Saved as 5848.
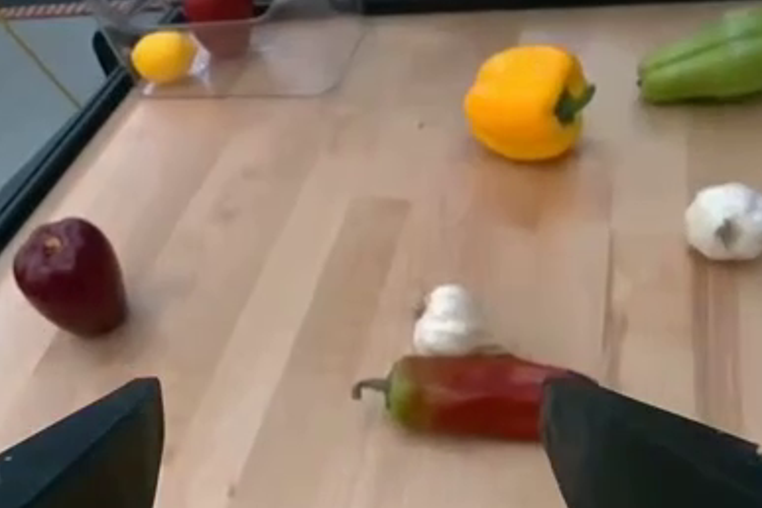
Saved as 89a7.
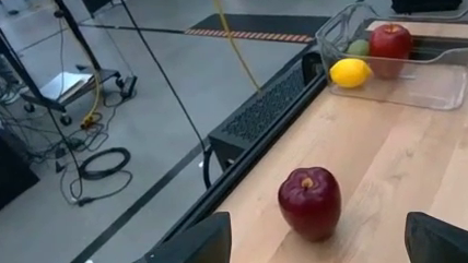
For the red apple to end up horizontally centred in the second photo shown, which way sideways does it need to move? left
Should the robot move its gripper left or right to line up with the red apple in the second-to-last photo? left
